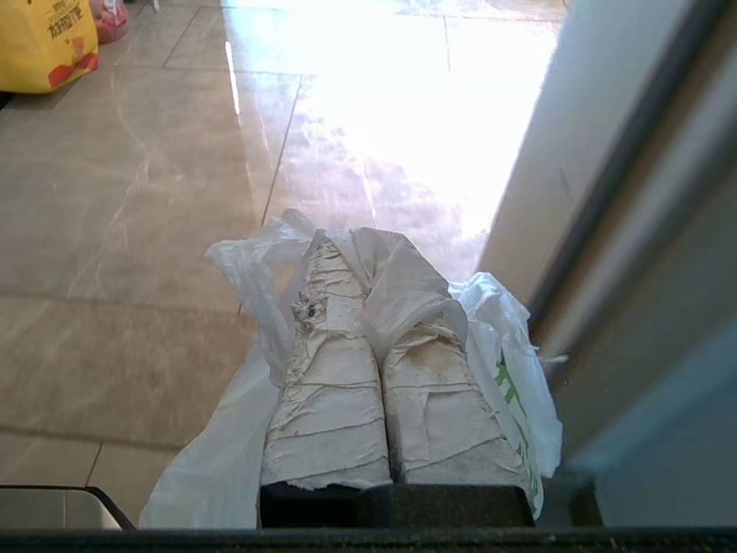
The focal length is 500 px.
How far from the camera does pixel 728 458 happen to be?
18.35 inches

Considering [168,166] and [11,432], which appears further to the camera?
[168,166]

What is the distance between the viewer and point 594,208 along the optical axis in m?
0.403

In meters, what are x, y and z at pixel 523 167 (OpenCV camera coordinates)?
(0.168, -0.121, 0.568)

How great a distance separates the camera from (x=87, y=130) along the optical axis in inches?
47.26

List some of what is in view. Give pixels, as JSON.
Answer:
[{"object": "trash bag", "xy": [212, 461]}]

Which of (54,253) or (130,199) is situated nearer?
(54,253)

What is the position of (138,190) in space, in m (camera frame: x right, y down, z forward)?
(-0.520, -0.193, 1.072)

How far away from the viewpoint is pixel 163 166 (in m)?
1.127

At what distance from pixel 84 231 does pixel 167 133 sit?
361mm

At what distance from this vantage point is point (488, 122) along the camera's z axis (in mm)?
1314

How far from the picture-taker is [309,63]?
1455mm

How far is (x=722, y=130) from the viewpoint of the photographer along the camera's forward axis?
279 millimetres

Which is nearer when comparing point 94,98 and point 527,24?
point 94,98

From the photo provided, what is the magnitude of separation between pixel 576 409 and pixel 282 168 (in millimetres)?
848

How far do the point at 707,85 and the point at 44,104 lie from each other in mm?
1489

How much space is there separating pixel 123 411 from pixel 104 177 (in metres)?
0.602

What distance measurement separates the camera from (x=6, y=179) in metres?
1.066
